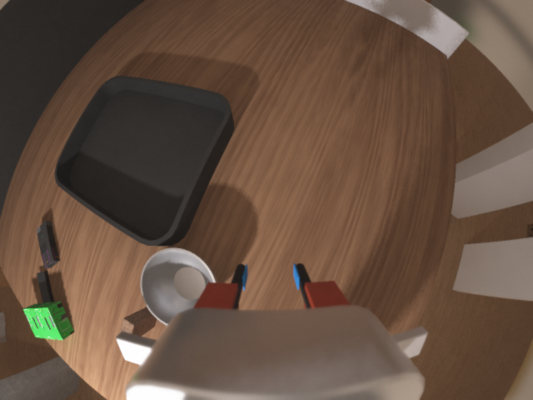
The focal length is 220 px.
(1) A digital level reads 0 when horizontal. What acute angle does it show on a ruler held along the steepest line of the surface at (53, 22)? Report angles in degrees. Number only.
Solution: 90
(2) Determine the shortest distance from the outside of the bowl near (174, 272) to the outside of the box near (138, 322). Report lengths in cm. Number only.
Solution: 2
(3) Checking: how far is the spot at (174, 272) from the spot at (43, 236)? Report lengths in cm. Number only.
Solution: 35
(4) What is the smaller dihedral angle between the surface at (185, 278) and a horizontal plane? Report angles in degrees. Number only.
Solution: 0
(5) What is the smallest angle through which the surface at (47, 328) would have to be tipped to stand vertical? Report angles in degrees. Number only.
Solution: 80
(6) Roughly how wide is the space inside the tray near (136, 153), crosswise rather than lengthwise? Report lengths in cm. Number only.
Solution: 25
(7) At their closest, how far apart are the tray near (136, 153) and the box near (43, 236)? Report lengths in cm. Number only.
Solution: 10
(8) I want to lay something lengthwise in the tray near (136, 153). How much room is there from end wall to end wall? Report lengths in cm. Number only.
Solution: 32
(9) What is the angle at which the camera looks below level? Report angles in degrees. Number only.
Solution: 78
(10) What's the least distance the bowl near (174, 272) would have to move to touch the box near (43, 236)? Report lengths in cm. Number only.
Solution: 27
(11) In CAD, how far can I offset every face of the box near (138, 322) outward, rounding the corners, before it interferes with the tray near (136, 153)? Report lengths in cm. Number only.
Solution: 10
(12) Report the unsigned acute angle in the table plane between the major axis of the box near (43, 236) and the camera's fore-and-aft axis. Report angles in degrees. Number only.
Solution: 34
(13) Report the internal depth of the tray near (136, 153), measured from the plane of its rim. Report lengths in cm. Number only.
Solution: 4
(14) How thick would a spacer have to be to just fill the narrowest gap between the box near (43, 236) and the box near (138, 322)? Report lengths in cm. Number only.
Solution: 25
